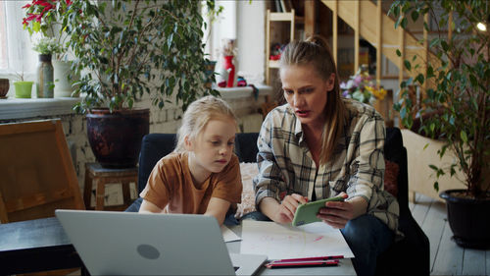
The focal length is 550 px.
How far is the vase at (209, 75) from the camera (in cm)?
412.3
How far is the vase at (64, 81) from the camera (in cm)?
289.3
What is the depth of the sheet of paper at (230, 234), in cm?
143.5
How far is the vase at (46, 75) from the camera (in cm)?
276.6
